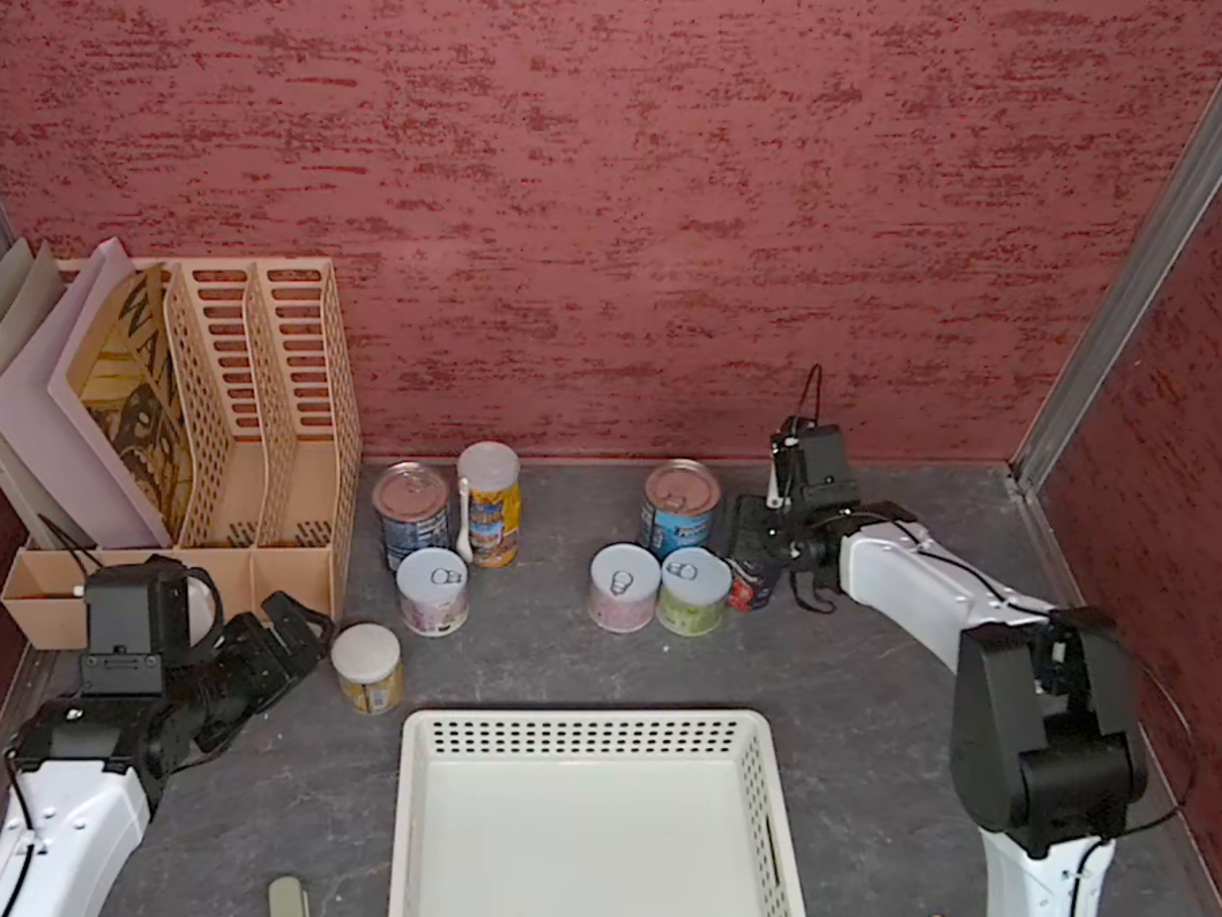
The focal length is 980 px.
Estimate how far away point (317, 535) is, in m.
1.155
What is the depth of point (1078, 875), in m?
0.597
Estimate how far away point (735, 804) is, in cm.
95.0
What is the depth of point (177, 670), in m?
0.676
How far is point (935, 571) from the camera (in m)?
0.679
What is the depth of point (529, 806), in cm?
94.4
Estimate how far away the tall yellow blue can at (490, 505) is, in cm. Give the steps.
Physical size: about 15.2 cm
Opposite edges: (490, 440), (490, 570)
Size in pixels = 570 - 440 = 130 px
Distance = focal length * physical size / size in pixels = 980 * 15.2 / 130 = 114.6 cm
